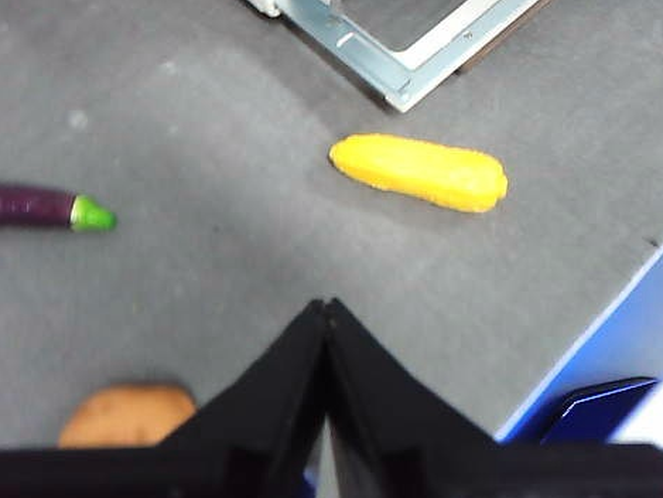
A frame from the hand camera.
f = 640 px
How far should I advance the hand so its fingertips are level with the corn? 0.329 metres
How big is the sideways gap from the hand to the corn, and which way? 0.094 metres to the right
